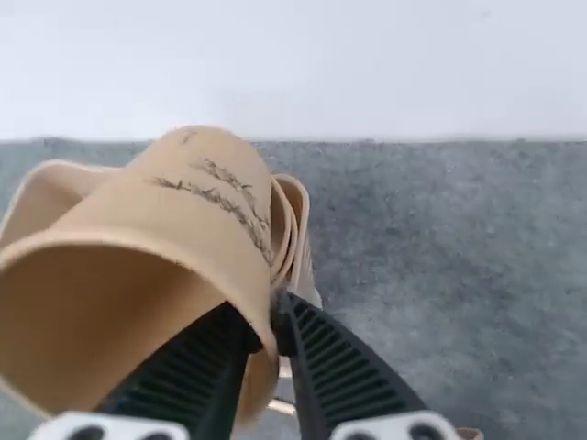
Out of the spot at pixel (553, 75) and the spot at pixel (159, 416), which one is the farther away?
spot at pixel (553, 75)
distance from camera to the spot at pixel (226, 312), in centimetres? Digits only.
11.3
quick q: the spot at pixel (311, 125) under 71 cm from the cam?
yes
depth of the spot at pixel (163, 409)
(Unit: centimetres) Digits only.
8.1
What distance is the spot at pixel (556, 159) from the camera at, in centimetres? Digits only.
36.1
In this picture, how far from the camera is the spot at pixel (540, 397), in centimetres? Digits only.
28.4
